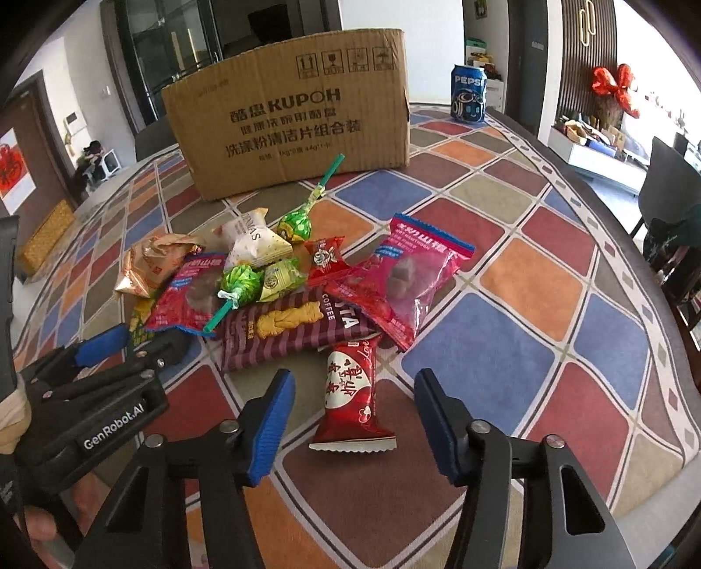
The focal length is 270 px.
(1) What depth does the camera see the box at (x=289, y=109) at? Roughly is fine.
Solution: 0.19 m
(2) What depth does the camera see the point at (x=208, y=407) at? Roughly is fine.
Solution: 0.13 m
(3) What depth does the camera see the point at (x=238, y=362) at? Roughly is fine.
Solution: 0.13 m
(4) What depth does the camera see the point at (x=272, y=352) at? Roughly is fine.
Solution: 0.13 m
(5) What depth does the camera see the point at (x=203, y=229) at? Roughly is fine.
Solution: 0.23 m
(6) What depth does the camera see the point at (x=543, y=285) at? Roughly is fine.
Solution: 0.15 m
